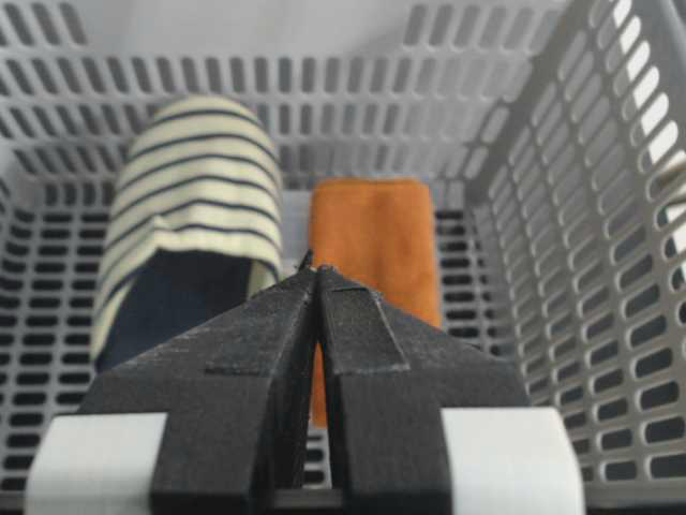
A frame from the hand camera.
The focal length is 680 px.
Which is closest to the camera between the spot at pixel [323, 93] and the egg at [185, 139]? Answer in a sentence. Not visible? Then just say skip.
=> skip
Where in the image can you see any cloth? Not visible? Then just say skip.
=> [375, 241]
